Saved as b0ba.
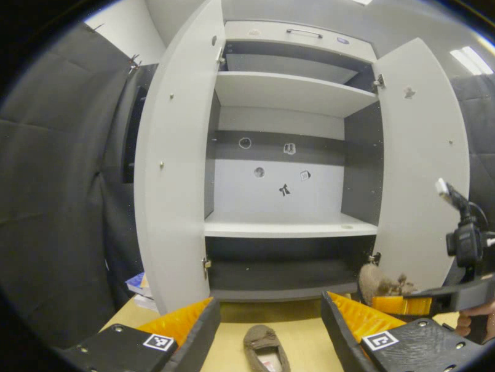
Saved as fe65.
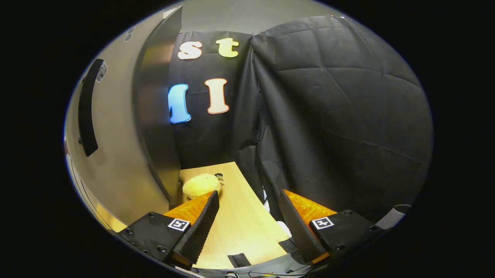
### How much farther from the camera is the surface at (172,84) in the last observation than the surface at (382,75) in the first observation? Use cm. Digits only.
22

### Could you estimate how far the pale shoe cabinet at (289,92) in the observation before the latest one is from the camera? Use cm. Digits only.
54

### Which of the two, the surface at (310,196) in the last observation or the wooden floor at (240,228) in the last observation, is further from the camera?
surface at (310,196) in the last observation

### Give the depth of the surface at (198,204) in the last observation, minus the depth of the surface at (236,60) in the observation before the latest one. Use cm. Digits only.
-46

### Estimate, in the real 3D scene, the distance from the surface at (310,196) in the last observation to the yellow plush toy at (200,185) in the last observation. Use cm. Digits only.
63

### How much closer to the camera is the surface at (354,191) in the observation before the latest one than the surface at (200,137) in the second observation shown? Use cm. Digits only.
23

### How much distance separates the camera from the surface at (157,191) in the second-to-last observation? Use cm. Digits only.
20

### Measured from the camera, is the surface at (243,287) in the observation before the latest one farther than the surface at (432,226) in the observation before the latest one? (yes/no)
yes

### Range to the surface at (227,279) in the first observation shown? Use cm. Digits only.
52

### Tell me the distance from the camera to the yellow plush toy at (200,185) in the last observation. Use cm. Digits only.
47

